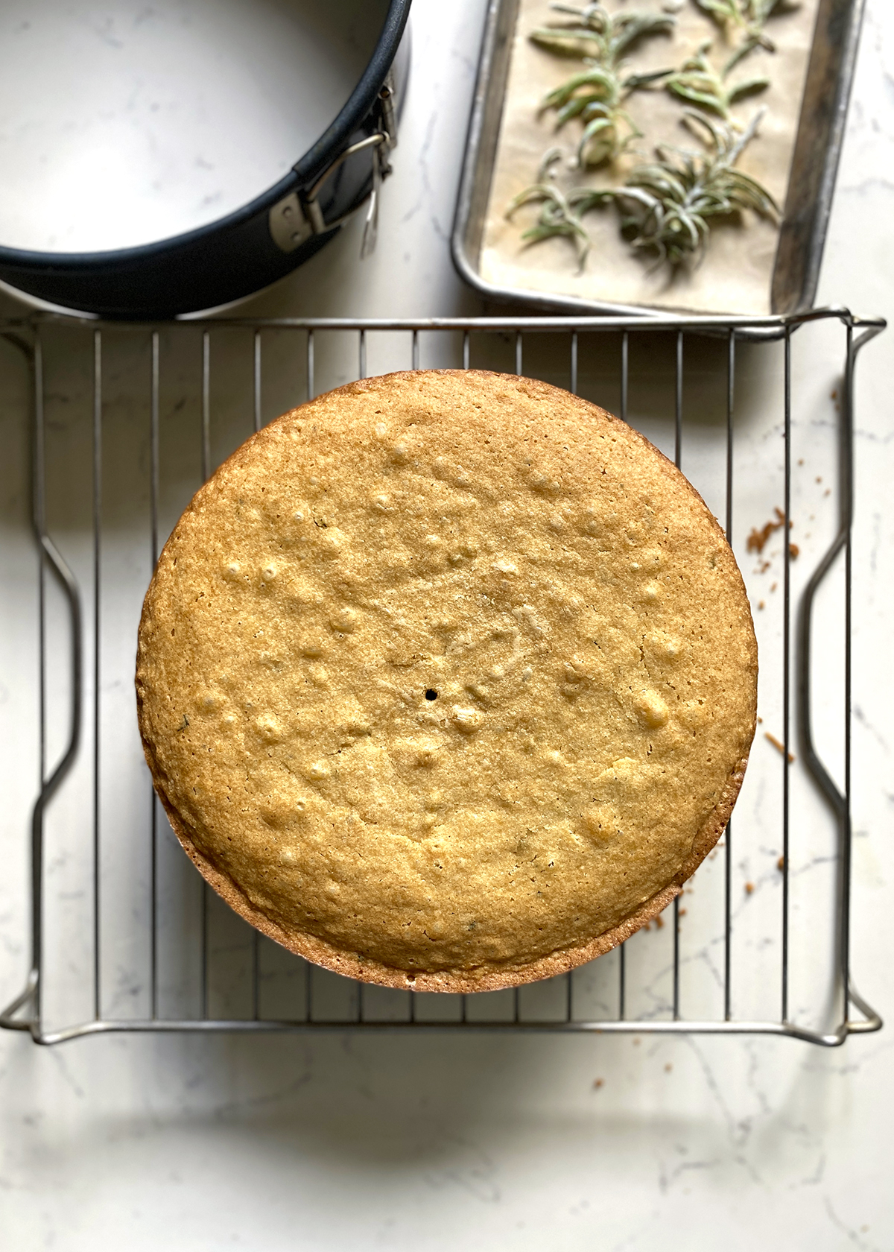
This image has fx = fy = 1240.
How far off is the round cake from whoever took this picture? Answer: The camera is 43.6 centimetres from the round cake.
How far off is the rosemary sprig at (690, 191) from whoever took this picture? Answer: The camera is 50.2 centimetres from the rosemary sprig at (690, 191).
How far off is the spot at (314, 533) from whoever took this picture? Answer: The camera is 43.7 centimetres from the spot at (314, 533).
How far off is the spot at (415, 271) from whoever took this picture? Answer: The camera is 52.1 centimetres from the spot at (415, 271).
How far off is the spot at (68, 813) from whoever took this picture? Answer: The camera is 52.9 centimetres from the spot at (68, 813).
How far off is the spot at (451, 468) from whoever took this picture? Answer: The camera is 43.6 centimetres from the spot at (451, 468).
Distance, the spot at (314, 533) to the rosemary sprig at (690, 191)? Answer: Around 21.4 centimetres, point to point.
